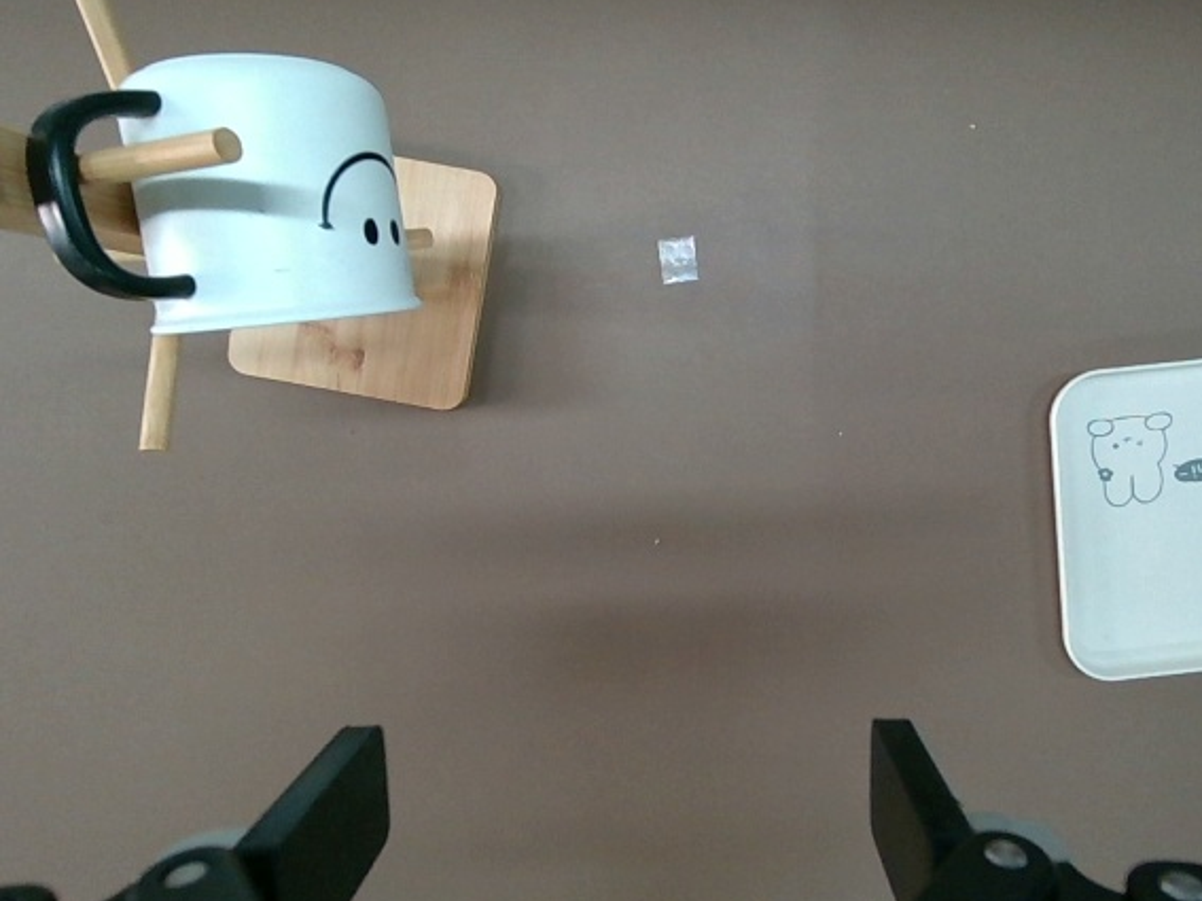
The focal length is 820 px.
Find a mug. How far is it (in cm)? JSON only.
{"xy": [289, 232], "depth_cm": 27.2}
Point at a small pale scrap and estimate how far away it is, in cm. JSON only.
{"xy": [675, 251], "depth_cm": 55.3}
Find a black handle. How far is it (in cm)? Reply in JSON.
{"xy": [54, 166], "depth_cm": 23.4}
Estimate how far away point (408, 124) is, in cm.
54.4
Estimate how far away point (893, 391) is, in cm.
56.3
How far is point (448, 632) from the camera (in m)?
0.575
